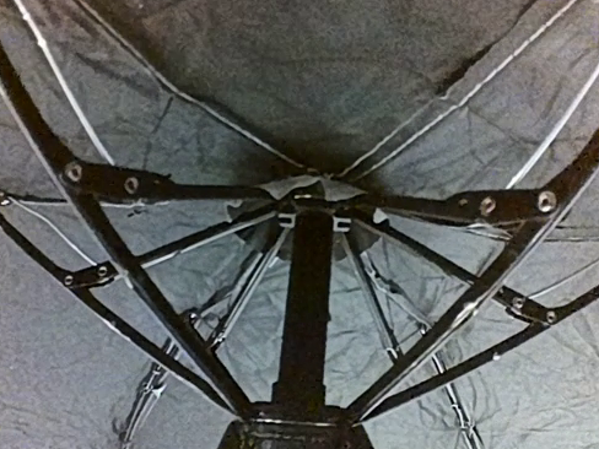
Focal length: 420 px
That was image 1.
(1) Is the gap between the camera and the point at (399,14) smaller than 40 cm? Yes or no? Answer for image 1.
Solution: Yes.
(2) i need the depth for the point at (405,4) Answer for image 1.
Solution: About 15.7 cm.
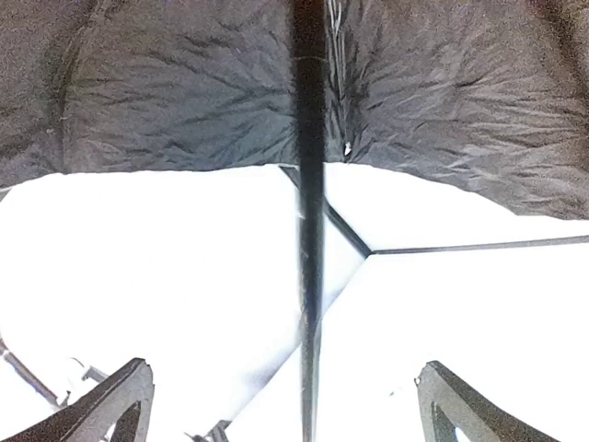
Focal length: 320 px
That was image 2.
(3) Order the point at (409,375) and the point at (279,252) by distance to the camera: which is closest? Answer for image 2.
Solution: The point at (409,375).
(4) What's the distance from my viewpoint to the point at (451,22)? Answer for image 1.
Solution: About 16.0 cm.
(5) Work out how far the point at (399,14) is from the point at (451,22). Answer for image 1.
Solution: About 2.4 cm.
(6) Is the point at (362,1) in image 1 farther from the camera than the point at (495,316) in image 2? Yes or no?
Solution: No.
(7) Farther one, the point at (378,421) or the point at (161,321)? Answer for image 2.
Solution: The point at (161,321).
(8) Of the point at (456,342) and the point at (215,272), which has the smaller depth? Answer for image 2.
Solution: The point at (456,342).
